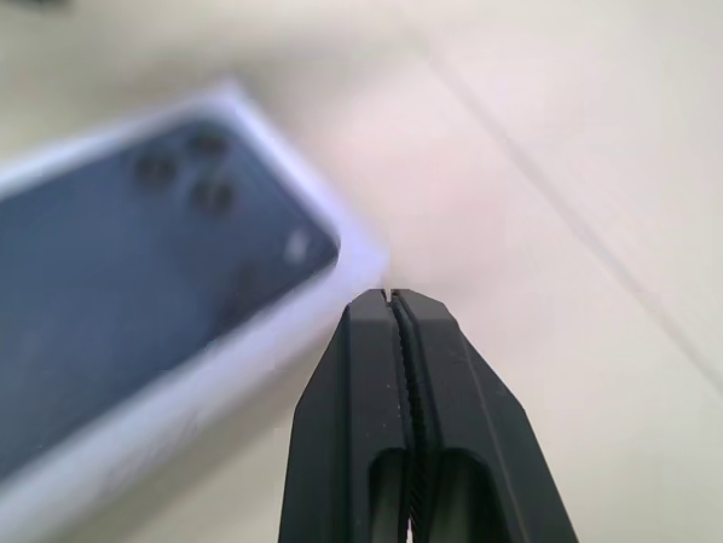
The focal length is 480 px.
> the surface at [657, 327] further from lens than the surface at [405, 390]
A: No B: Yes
B
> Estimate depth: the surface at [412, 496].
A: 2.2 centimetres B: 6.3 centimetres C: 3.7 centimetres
B
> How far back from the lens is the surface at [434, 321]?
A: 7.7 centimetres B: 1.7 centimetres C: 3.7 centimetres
A
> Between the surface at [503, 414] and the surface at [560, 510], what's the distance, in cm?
1.3 centimetres.
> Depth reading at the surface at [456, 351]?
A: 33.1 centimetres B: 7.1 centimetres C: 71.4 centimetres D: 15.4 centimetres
B
